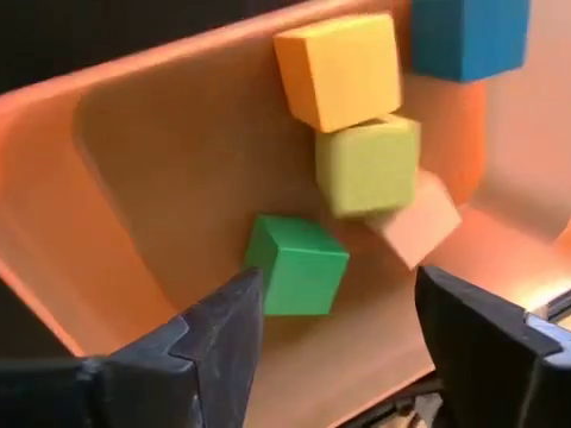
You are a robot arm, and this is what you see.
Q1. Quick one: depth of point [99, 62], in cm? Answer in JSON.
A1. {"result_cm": 13.2}

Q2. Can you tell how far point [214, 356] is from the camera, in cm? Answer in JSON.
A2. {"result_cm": 6.6}

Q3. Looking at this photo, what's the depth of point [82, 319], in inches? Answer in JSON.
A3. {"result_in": 6.8}

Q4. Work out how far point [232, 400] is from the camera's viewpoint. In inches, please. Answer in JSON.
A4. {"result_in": 3.0}

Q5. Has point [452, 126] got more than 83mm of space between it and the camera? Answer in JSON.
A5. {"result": true}

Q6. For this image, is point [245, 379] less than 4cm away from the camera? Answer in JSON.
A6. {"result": false}

